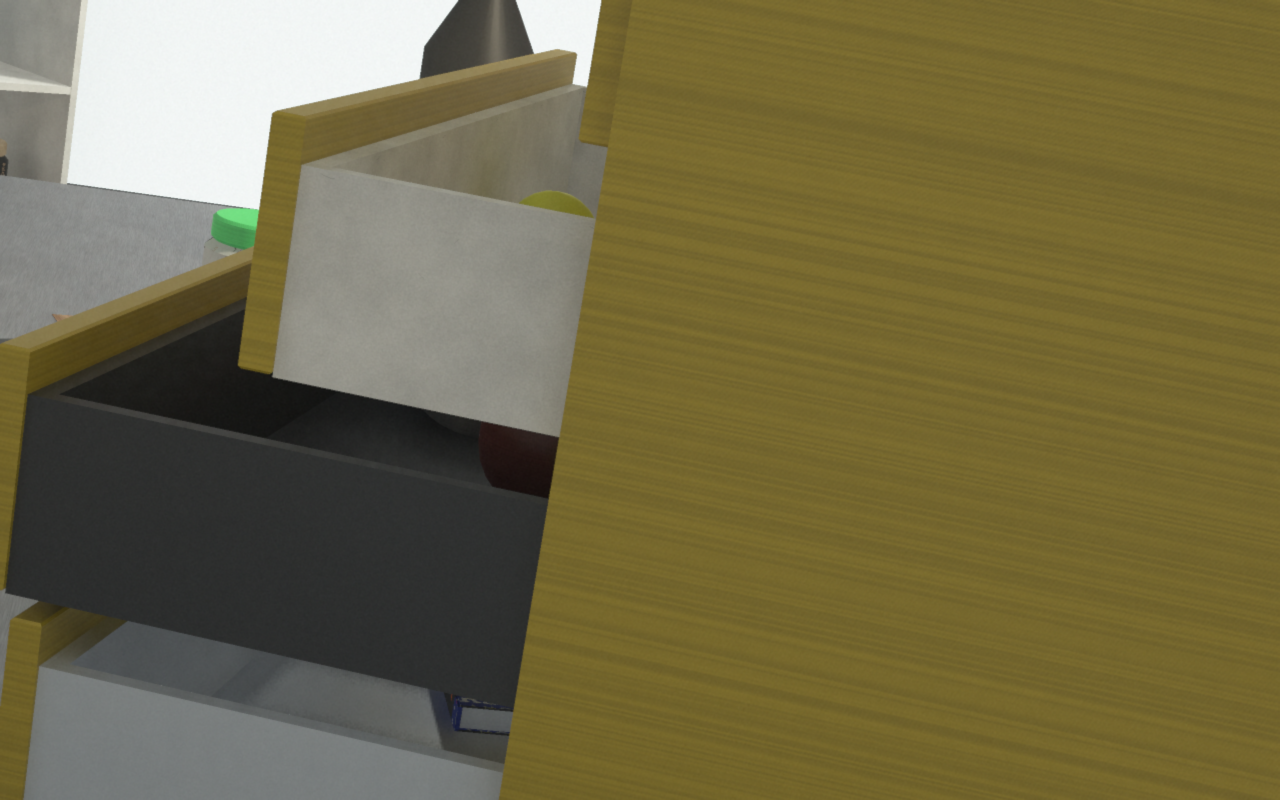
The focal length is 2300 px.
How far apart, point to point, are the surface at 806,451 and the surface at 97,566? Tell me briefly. Straight line: 0.257 metres.
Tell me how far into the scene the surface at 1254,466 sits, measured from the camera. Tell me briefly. Maybe 0.723 metres.
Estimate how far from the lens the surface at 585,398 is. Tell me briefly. Depth: 0.756 metres.
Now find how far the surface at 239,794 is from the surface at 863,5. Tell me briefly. Best guess: 0.353 metres.
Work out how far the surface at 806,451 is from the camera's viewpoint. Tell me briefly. 0.747 metres from the camera.
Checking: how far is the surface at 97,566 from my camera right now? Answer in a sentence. The depth is 0.809 metres.
